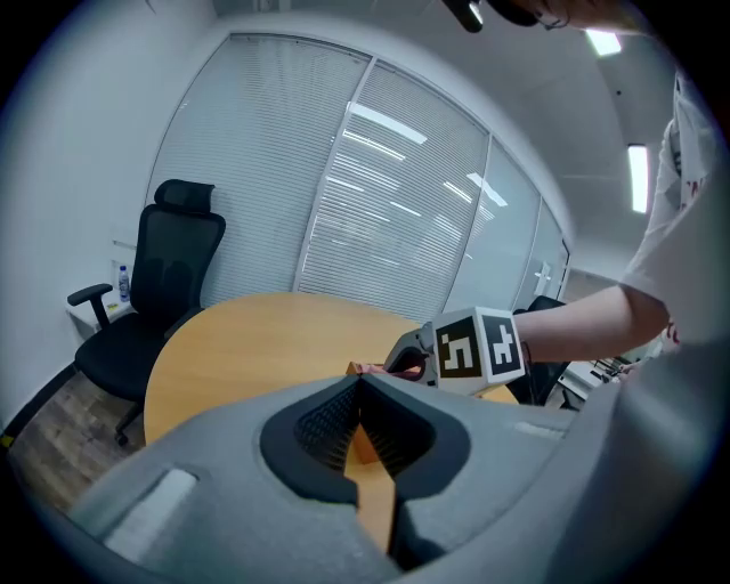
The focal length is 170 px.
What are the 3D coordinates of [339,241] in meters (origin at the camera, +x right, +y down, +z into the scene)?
(-0.146, -0.287, 0.976)

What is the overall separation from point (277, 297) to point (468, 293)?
1.453 m

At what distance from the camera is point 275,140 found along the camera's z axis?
718mm

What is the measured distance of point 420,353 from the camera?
22.6 cm

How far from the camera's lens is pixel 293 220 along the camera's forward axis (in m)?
0.888

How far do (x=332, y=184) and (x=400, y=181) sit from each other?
43.1 centimetres

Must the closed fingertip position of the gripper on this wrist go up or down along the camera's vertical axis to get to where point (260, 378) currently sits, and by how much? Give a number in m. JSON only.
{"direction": "down", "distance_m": 0.113}

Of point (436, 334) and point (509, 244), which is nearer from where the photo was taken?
point (436, 334)

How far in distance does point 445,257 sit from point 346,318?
3.056 ft

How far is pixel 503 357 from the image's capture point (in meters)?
0.118

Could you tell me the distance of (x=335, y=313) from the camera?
72.6 cm

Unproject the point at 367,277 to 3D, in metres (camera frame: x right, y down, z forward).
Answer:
(0.022, -0.080, 1.084)

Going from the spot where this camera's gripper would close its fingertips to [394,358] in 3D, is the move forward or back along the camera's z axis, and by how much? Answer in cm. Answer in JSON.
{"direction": "forward", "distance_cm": 15.0}

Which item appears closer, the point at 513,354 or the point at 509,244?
the point at 513,354

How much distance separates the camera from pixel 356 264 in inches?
40.98

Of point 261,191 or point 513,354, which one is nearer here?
point 513,354

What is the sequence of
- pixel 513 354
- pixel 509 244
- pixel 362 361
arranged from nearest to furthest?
pixel 513 354
pixel 362 361
pixel 509 244

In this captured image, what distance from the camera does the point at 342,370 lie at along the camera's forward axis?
383 mm

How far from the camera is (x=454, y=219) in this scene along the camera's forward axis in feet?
3.775

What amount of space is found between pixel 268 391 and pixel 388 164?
1207mm

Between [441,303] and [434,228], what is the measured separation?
598mm

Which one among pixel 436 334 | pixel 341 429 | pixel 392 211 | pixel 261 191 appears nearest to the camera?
pixel 341 429

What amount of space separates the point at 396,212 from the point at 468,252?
0.706 meters

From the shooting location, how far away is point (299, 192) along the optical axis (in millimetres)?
851

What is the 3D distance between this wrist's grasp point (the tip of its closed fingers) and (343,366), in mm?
320

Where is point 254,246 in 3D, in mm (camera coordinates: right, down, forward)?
(-618, -246, 865)

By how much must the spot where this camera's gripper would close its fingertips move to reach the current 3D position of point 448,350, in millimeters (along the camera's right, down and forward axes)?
(73, 5, 41)
